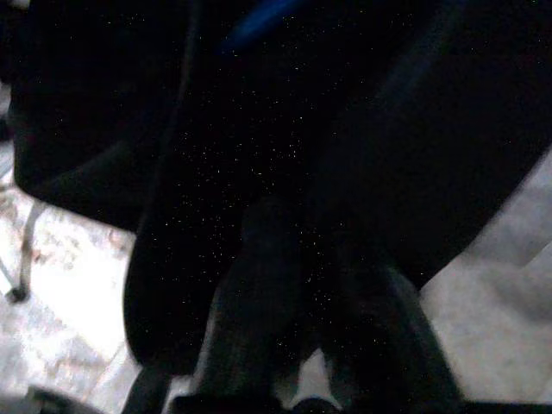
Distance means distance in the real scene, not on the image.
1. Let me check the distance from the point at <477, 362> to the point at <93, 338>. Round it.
~74 centimeters.
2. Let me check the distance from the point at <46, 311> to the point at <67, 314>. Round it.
~5 centimeters.
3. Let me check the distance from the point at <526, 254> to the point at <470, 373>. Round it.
~26 centimeters.
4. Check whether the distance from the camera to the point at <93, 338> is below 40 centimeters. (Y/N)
N.
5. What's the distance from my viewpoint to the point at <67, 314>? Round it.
~75 centimeters.
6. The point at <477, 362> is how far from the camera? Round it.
~61 centimeters.
